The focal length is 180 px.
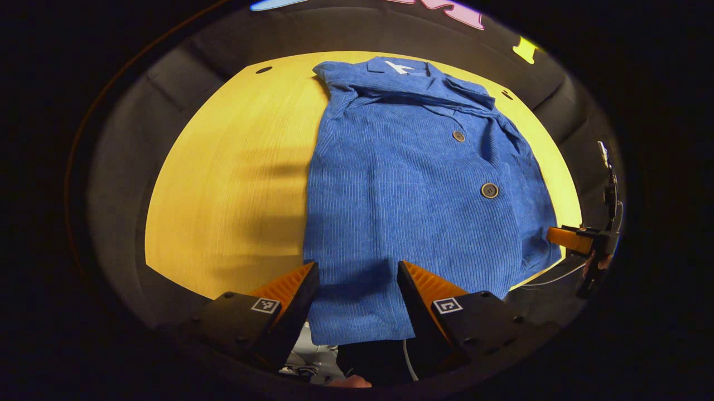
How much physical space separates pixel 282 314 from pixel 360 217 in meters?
0.124

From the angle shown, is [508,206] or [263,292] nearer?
[263,292]

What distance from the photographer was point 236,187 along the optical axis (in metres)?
0.195

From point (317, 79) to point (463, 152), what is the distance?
33.8 cm

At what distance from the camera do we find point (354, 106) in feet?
0.787

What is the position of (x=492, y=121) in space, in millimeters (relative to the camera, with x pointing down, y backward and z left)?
(-180, -228, -256)

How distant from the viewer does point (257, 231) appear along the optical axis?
17.6cm

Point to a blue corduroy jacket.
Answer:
(413, 189)

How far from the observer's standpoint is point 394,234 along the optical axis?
16.8cm

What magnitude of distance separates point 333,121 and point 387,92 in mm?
109

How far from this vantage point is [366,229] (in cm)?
17.1

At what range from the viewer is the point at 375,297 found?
146 mm

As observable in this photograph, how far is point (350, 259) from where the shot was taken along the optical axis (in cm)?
16.0

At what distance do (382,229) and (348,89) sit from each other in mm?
250

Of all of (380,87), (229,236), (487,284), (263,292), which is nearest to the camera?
(263,292)

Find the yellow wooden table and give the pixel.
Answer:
(234, 184)

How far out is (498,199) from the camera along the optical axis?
0.151m

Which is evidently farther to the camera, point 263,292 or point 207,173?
point 207,173

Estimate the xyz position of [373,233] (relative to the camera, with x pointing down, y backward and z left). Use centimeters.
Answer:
(3.0, -16.9, -1.6)
